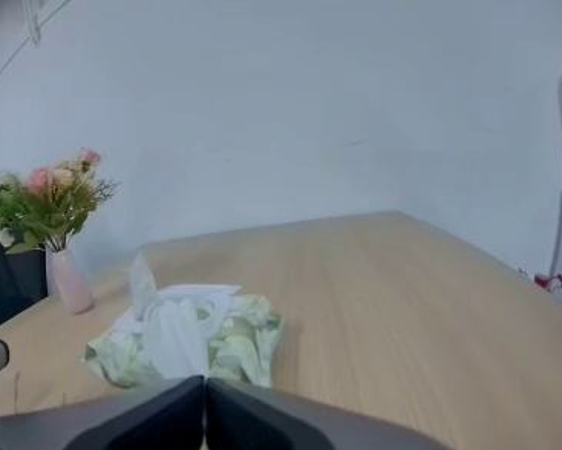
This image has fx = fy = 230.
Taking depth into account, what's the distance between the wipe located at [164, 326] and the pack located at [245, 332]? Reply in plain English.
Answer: About 6.3 centimetres apart.
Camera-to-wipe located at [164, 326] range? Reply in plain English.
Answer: It's about 14.3 centimetres away.
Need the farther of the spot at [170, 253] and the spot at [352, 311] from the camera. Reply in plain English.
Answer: It would be the spot at [170, 253].
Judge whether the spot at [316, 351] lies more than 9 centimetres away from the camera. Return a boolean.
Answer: true
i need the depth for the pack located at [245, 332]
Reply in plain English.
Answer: Somewhere near 16.3 centimetres.
